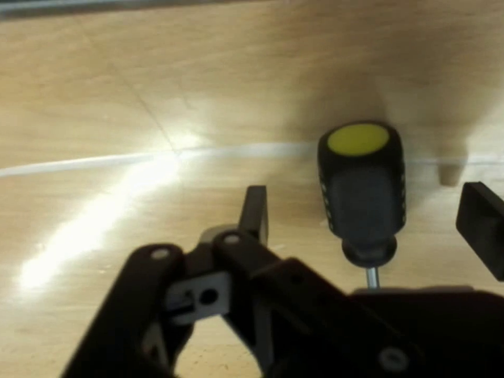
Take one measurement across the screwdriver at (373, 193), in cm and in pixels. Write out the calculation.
True span ~ 3.1 cm
Endpoints: (323, 200), (405, 190)
Apparent span = sqrt((405 - 323)**2 + (200 - 190)**2) = 83 px
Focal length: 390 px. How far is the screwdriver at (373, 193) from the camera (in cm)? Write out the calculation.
Depth = focal length * true span / apparent span = 390 * 3.1 / 83 = 14.6 cm
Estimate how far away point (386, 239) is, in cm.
15.6
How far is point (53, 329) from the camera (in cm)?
24.2
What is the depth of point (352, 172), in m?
0.14
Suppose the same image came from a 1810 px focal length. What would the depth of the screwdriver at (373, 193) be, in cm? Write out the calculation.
Depth = focal length * true span / apparent span = 1810 * 3.1 / 83 = 67.6 cm
